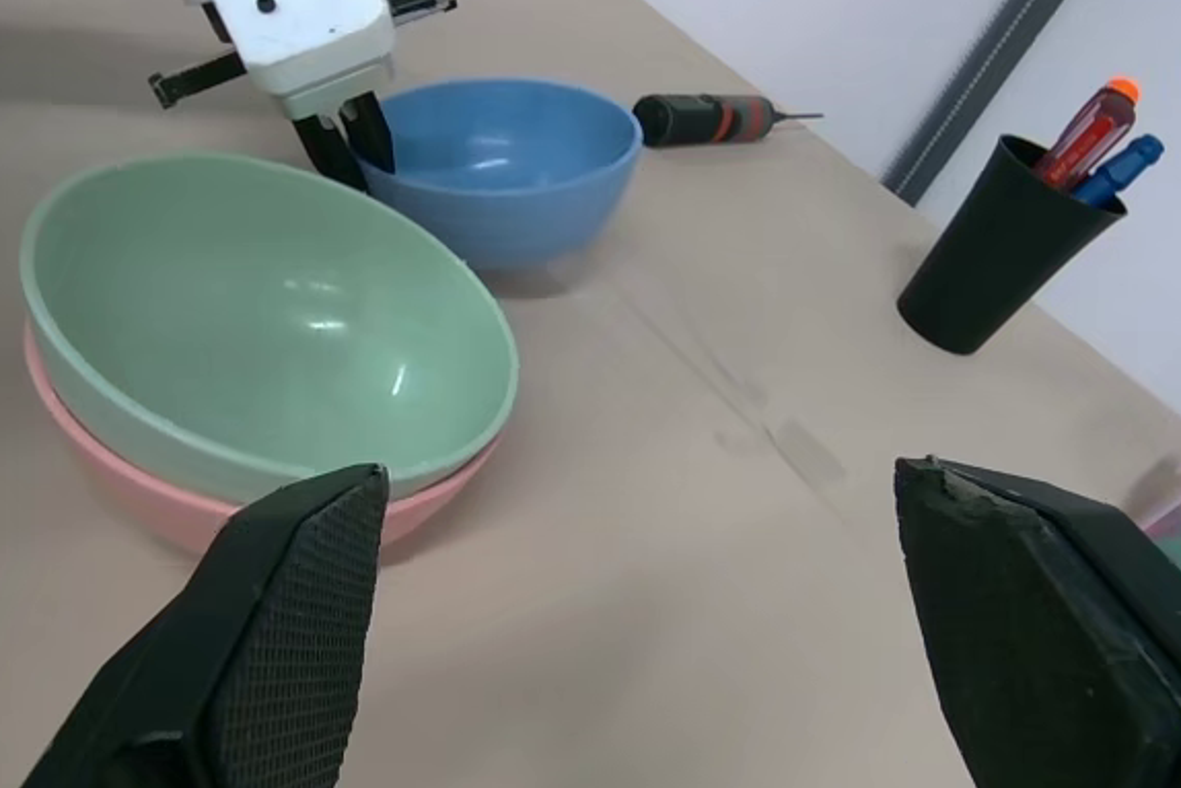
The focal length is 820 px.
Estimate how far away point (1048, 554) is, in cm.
7.0
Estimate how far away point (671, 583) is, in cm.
30.2
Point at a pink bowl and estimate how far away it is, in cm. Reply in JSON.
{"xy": [188, 519], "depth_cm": 20.7}
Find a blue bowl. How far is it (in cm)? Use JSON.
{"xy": [511, 165], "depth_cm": 42.9}
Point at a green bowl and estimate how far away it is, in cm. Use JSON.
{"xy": [252, 328], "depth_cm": 30.2}
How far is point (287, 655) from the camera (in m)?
0.070
